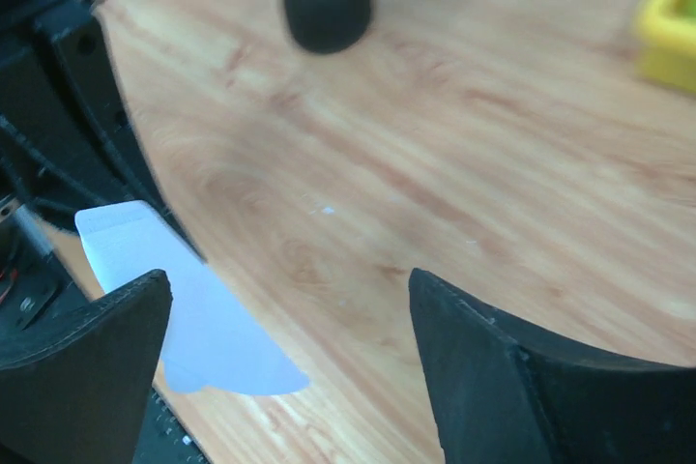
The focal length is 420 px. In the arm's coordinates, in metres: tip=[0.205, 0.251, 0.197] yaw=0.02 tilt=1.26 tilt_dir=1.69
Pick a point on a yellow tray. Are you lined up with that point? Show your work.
Yellow tray: at (671, 60)
Going straight down, the gripper lands at: (361, 337)
Offset right in the image ≈ 0.223 m
Offset up in the image ≈ 0.166 m
Image right, in the arm's axes = (cos(yaw), sin(yaw)) = (cos(0.02), sin(0.02)) = (1.000, 0.020)
Image up, in the arm's axes = (-sin(yaw), cos(yaw)) = (-0.020, 1.000)
Move = offset right * image right + offset up * image up = 0.223 * (1.000, 0.020) + 0.166 * (-0.020, 1.000) = (0.220, 0.170) m
Goal = tip + move = (0.205, 0.251) + (0.220, 0.170) = (0.425, 0.421) m
Length of the move = sqrt(0.220^2 + 0.170^2) = 0.278 m
Lined up (within 0.02 m)? 0.278 >= 0.02, so no
